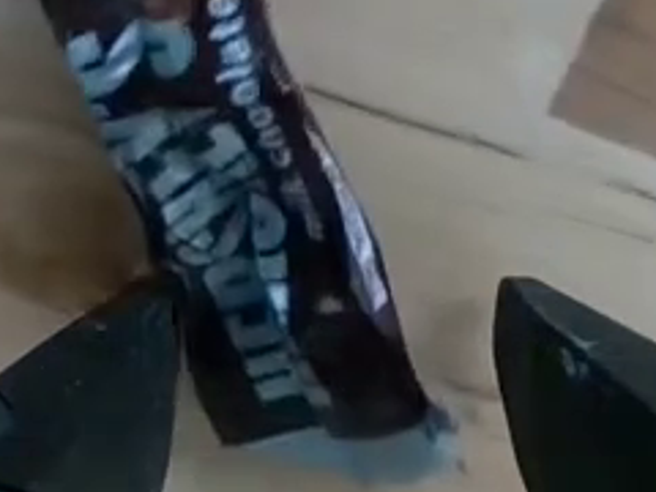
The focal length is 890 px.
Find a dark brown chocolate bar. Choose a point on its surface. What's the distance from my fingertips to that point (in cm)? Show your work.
Where the fingertips would meet: pixel (347, 323), depth ≈ 11.0 cm
Dark brown chocolate bar: pixel (217, 228), depth ≈ 8.9 cm
Ahead = object depth - fingertip depth = 8.9 - 11.0 = -2.1 cm
Right of the fingertips ≈ -1.5 cm
Down from the fingertips ≈ -1.3 cm
Distance = sqrt(ahead^2 + right^2 + down^2) = sqrt((-2.1)^2 + (-1.5)^2 + (-1.3)^2) = 2.9 cm
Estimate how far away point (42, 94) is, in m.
0.101
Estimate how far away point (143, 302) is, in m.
0.094
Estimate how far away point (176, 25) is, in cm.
7.9
